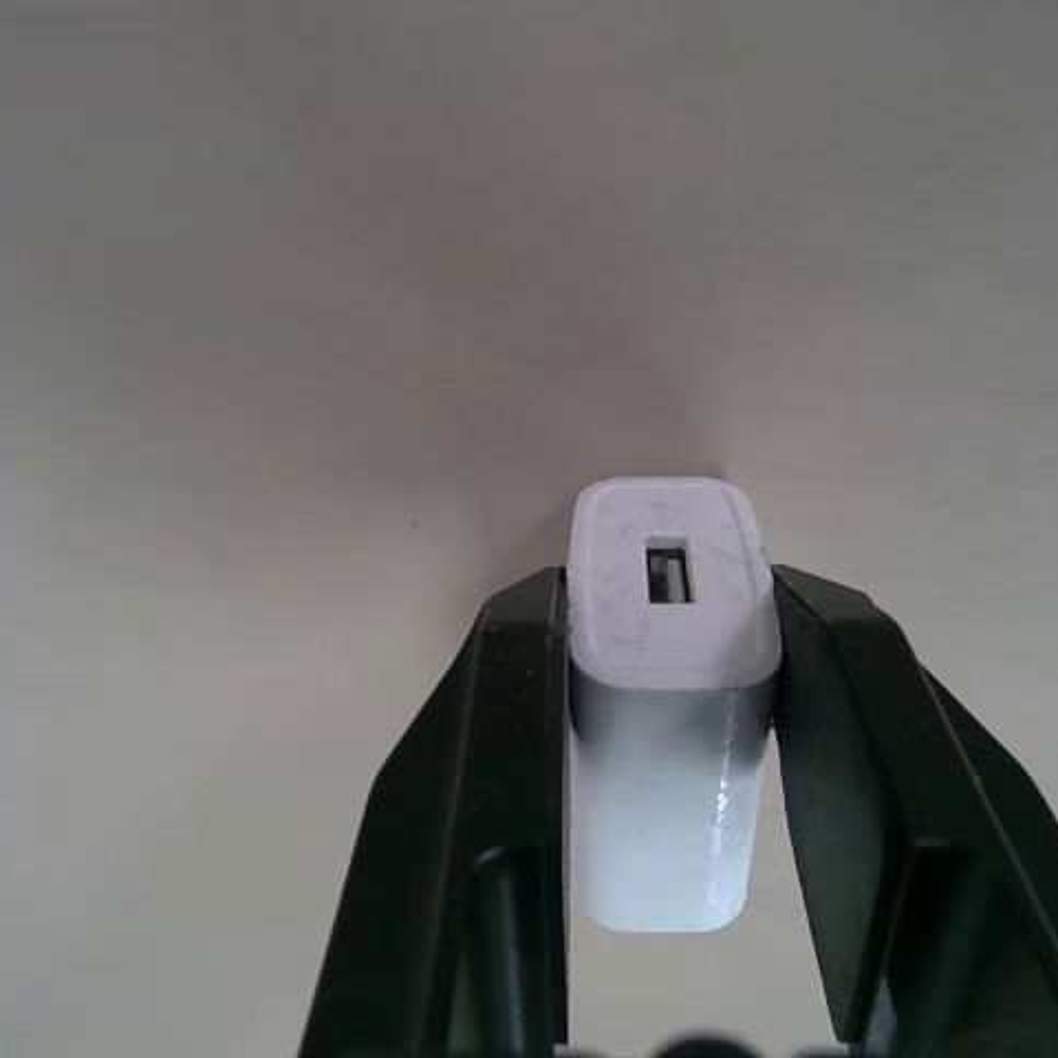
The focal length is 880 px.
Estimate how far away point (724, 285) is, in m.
0.096
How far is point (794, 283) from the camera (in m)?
0.096
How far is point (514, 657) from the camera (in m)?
0.077
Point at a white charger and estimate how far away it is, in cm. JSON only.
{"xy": [673, 664], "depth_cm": 8.7}
